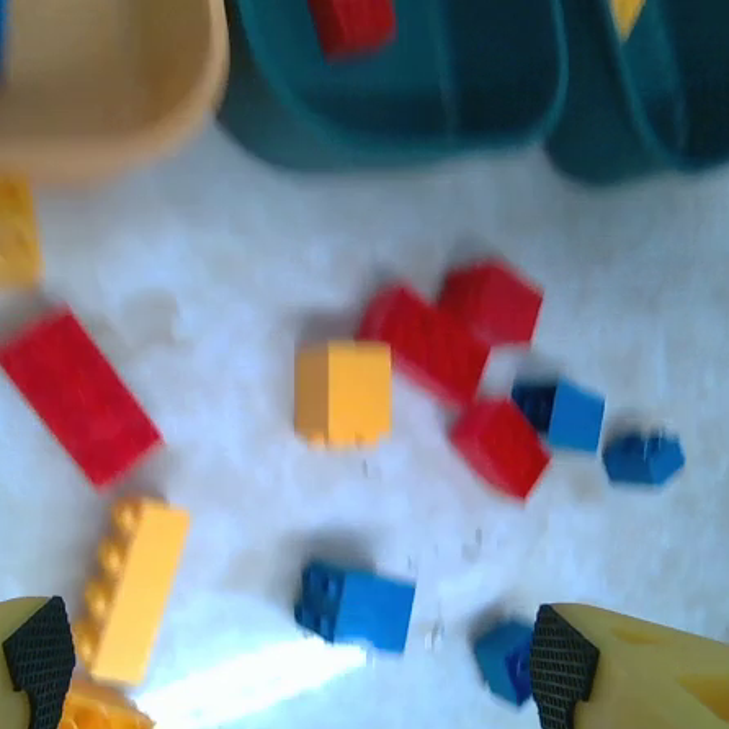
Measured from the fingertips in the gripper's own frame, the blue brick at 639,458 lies 19.6 cm right, 12.2 cm down and 25.0 cm forward.
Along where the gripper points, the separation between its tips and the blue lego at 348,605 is 13.6 cm.
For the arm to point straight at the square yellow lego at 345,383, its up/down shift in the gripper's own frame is 4.2 cm down.
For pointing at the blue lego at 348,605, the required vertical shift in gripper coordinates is down.
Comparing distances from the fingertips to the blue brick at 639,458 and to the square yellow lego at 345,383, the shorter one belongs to the square yellow lego.
